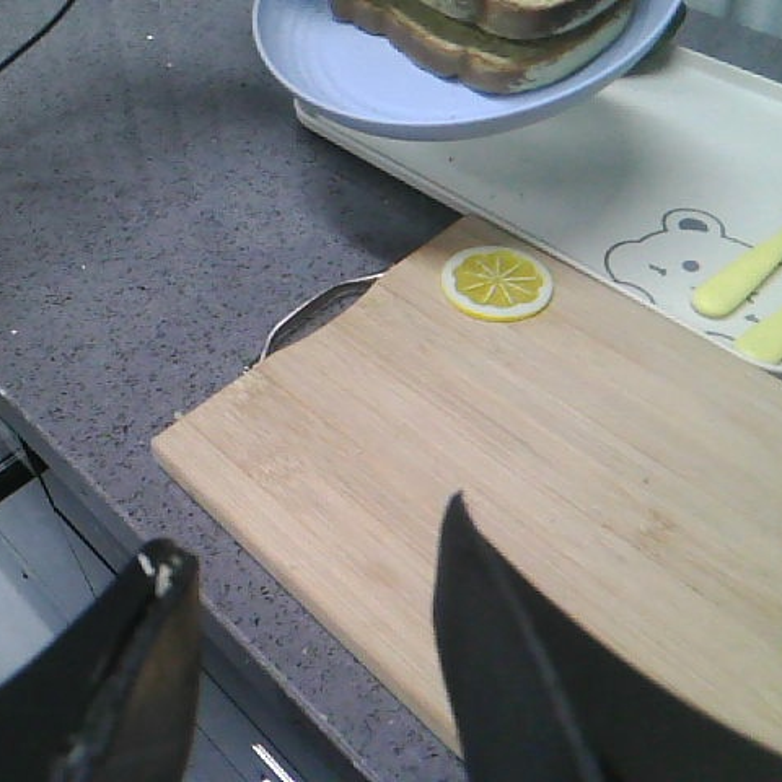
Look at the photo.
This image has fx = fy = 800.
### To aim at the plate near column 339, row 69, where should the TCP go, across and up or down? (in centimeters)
right: 1.8 centimetres; up: 7.1 centimetres

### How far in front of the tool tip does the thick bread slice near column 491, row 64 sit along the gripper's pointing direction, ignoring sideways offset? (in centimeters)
32.0 centimetres

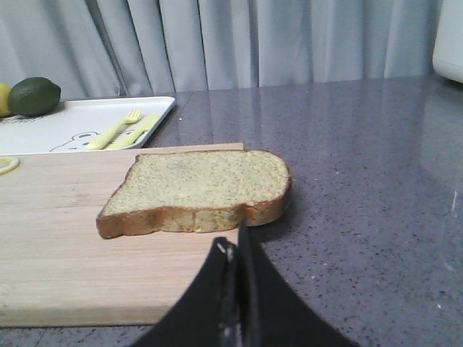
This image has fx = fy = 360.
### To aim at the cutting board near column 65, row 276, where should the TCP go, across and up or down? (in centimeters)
left: 10.6 centimetres; down: 7.3 centimetres

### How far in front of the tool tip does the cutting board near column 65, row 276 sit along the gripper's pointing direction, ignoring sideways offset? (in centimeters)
8.7 centimetres

